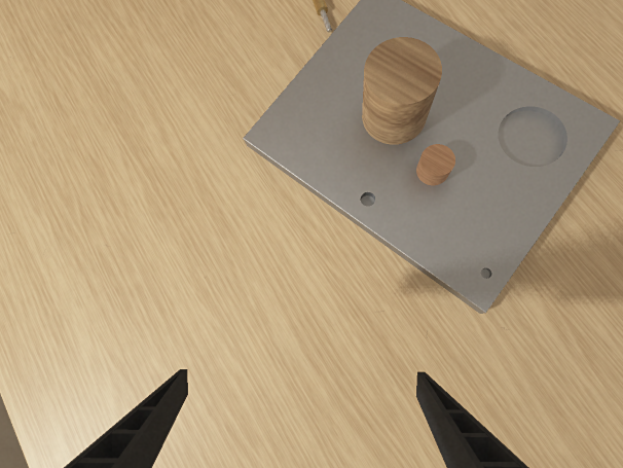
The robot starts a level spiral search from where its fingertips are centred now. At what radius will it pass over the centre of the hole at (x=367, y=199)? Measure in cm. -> 10.4
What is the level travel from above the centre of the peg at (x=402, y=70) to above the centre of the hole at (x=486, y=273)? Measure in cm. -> 11.5
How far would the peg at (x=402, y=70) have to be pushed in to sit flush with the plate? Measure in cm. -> 4.8
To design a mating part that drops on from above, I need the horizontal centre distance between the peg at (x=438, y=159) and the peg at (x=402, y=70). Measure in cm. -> 4.5
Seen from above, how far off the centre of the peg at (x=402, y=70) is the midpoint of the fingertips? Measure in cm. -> 16.4
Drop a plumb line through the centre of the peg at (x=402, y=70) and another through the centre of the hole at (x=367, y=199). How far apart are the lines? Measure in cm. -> 6.0
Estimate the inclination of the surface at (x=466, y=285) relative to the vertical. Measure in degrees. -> 90
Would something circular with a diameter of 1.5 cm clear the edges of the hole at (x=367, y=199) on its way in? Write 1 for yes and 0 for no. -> 0
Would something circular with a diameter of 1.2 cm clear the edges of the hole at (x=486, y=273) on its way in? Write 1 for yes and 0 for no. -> 0
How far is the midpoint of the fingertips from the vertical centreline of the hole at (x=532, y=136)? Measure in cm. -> 19.1
